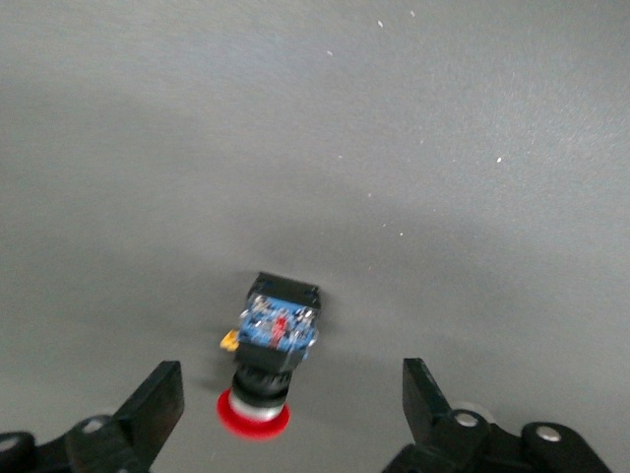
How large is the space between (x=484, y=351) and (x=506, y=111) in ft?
0.418

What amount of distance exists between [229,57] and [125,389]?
0.187m

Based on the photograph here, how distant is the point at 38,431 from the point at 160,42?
8.98 inches

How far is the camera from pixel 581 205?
0.190 meters

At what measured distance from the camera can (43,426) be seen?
0.730ft

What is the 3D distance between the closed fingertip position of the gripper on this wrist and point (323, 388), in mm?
60

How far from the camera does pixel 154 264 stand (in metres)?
0.196

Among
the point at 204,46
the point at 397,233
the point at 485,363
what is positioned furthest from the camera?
the point at 485,363

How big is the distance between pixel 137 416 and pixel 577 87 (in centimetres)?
22.3

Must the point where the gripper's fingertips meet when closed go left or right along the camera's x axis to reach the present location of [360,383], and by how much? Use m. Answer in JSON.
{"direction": "right", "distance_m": 0.035}

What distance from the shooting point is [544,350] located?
0.699ft

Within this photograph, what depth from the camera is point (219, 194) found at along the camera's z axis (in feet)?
0.611

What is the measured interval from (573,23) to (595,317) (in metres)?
0.149

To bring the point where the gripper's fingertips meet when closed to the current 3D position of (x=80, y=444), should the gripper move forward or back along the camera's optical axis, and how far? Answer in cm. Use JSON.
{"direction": "back", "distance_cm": 6.5}

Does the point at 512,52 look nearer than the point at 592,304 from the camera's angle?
Yes

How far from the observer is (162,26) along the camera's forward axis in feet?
0.543

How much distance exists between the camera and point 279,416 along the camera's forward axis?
0.197 m

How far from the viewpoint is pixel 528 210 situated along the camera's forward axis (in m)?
0.191

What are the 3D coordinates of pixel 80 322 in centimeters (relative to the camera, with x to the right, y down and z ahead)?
(-12.9, 4.4, 20.5)

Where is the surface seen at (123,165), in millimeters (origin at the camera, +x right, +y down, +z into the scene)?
(-93, -36, 182)

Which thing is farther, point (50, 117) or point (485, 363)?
point (485, 363)

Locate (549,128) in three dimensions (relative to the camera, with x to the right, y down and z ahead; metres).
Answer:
(0.110, -0.053, 0.180)

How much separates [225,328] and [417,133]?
14.1cm

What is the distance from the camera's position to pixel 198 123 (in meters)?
0.177

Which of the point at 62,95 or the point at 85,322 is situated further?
the point at 85,322

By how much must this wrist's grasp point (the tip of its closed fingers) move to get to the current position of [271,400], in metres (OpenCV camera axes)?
(-0.013, 0.016, 0.022)

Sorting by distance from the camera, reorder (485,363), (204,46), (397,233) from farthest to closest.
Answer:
(485,363)
(397,233)
(204,46)
